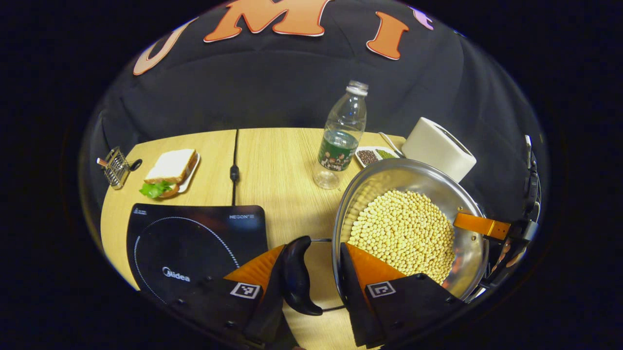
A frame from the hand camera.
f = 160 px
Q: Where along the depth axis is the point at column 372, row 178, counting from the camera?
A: Depth: 7.4 in.
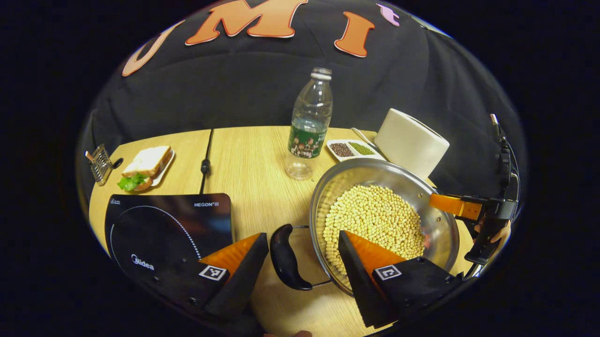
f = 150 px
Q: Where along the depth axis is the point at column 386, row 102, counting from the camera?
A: Depth: 18.1 in.
